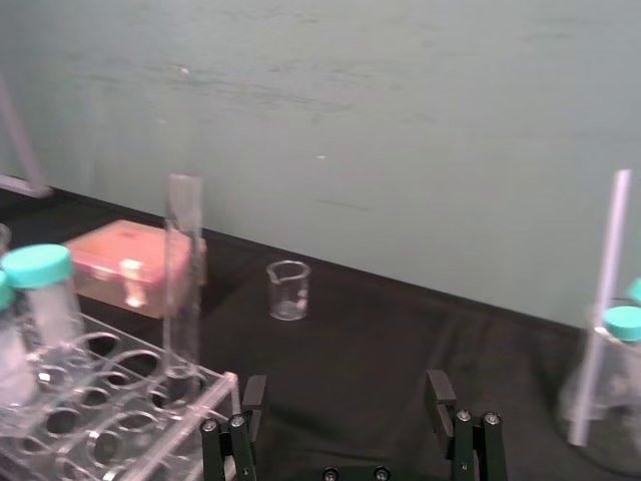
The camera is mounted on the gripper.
farther of the point at 250,320 and the point at 382,58: The point at 382,58
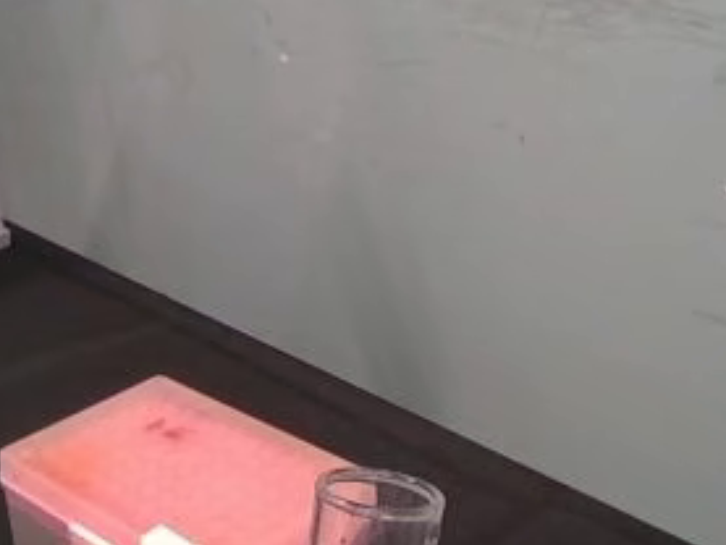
farther of the point at 114,192 and the point at 470,292: The point at 114,192
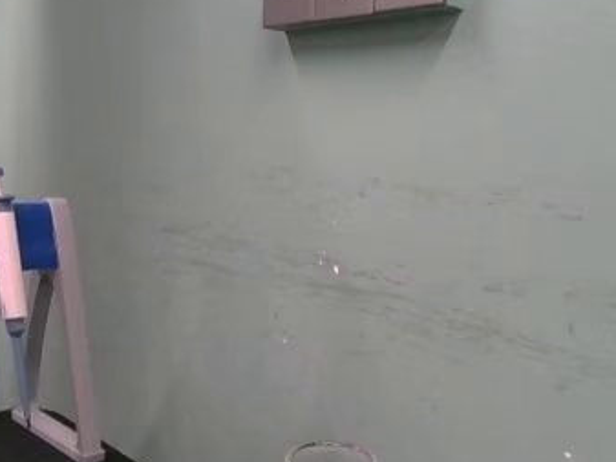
farther of the point at 596,95 and the point at 86,130: The point at 86,130
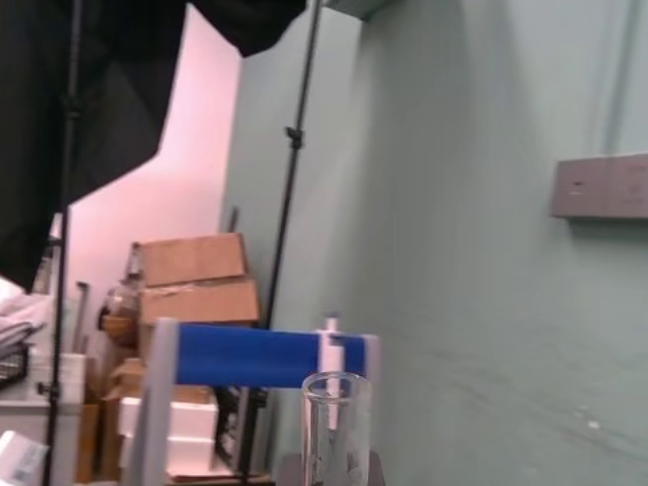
farther of the point at 387,184 and the point at 400,467: The point at 387,184
